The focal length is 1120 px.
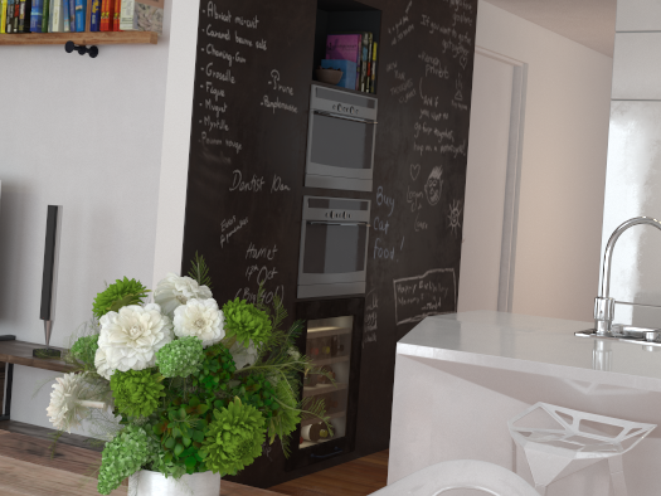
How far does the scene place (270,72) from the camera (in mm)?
4750

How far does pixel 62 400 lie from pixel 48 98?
4179 mm

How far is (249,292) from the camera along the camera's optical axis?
4.77 meters

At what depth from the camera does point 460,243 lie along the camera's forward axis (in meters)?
6.43

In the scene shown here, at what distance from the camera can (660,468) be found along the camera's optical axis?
121 inches

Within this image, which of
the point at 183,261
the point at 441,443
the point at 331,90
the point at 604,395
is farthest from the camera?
the point at 331,90

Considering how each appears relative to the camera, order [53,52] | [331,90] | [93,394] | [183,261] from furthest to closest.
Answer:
[53,52]
[331,90]
[183,261]
[93,394]

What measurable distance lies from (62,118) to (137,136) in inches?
19.6

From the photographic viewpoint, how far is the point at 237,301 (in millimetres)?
1634

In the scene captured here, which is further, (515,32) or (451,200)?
(515,32)

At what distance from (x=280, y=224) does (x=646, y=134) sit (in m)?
1.68

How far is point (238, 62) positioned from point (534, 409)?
2116 millimetres

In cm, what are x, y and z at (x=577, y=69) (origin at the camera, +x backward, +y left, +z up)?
(-784, -176, 127)

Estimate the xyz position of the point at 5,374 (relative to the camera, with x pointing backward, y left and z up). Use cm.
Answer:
(-569, 161, -62)

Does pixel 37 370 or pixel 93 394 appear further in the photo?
pixel 37 370

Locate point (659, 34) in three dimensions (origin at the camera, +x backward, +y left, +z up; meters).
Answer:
(-4.87, -1.47, 0.95)

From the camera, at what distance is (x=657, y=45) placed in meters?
4.87

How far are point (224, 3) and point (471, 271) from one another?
291 cm

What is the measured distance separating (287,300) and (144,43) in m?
1.32

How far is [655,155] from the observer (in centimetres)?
488

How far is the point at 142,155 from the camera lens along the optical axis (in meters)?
5.21

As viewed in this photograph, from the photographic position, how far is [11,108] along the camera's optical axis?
18.6ft

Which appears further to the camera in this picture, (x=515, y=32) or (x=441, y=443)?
(x=515, y=32)
